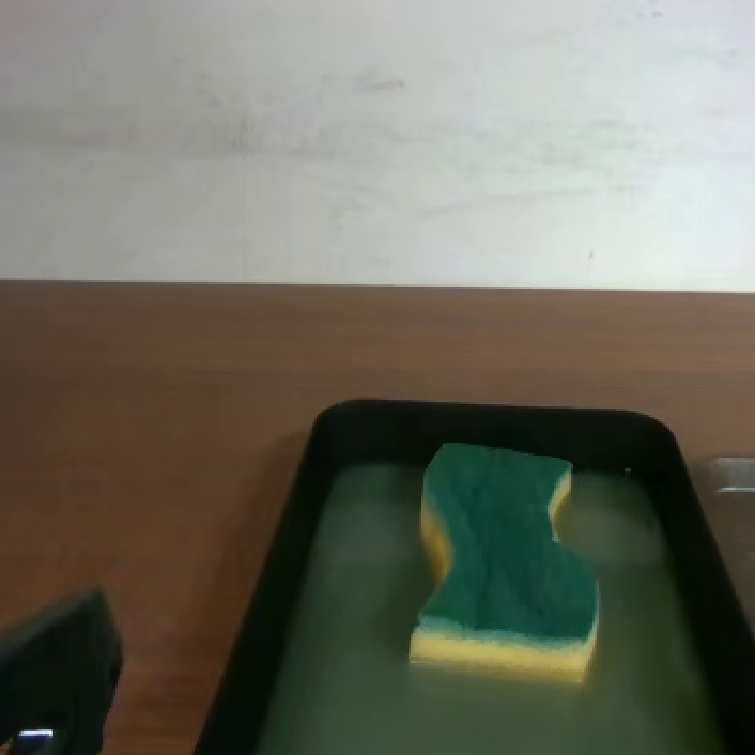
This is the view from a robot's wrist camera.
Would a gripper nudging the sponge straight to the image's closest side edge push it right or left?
right
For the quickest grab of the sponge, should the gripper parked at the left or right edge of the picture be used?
right
